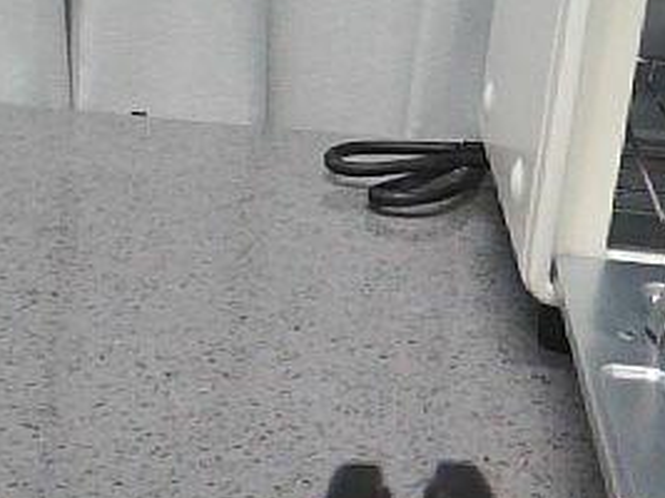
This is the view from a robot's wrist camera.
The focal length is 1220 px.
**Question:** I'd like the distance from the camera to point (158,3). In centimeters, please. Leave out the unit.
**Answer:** 65.7

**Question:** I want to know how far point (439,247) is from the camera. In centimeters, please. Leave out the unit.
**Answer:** 52.9

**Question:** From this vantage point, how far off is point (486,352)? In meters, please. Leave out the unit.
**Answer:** 0.436

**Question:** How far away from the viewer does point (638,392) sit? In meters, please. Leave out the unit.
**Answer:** 0.335

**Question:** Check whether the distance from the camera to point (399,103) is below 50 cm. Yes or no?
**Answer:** no

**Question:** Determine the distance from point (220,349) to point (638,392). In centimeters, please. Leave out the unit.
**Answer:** 15.2

